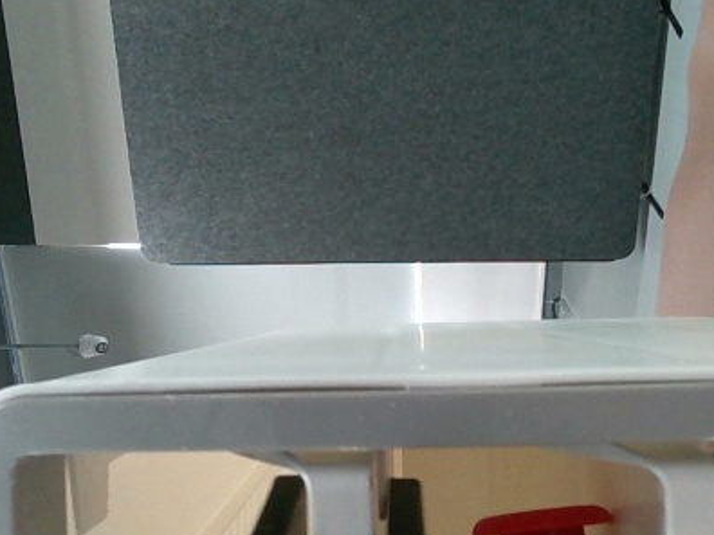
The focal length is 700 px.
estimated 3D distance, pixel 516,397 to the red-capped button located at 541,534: 8.0 cm
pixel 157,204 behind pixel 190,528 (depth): 243.5 cm
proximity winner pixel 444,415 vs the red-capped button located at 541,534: pixel 444,415
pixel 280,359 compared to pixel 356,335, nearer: pixel 280,359
